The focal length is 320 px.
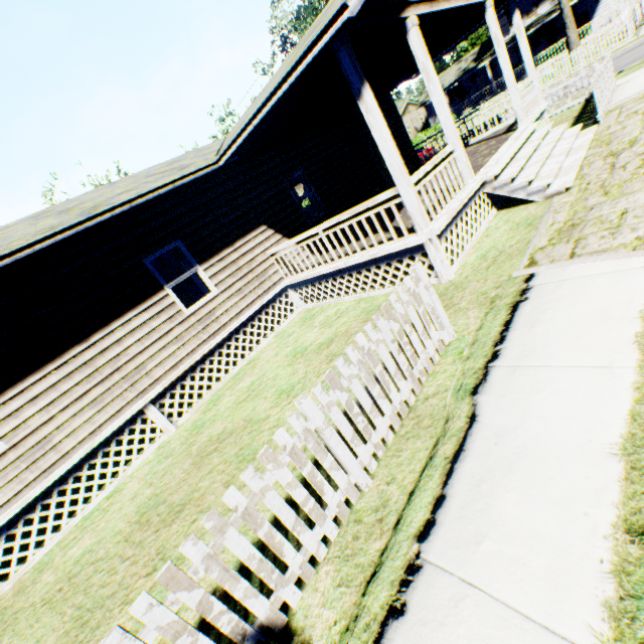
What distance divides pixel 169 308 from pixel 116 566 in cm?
497

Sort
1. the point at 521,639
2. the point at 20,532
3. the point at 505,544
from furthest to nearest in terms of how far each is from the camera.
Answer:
1. the point at 20,532
2. the point at 505,544
3. the point at 521,639

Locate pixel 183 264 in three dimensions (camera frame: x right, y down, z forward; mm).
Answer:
(-5811, -2430, 13523)

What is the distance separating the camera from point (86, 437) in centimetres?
652

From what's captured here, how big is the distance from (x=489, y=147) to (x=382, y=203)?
3.95 metres

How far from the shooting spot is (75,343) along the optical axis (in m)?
6.54

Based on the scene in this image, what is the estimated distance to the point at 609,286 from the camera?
12.5 ft

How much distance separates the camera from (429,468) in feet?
10.3

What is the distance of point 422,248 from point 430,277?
940 mm

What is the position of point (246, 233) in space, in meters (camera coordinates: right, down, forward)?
(-2.16, -2.51, 9.16)

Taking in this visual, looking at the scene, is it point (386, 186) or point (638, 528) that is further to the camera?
point (386, 186)

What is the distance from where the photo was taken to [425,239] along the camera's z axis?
607 centimetres

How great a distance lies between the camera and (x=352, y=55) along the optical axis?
5031 mm

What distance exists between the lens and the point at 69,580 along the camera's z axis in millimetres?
4922

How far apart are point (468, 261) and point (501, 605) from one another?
5.88 m

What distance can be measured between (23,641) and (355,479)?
205 inches

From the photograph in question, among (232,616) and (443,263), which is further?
(443,263)

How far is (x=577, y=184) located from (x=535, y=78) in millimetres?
7154

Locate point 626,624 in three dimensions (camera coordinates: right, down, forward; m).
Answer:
(1.63, 1.62, 1.72)

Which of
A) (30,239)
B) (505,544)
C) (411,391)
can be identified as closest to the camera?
(505,544)

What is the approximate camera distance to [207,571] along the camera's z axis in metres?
2.33

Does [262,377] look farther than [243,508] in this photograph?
Yes

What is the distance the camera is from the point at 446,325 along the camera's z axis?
4.66m
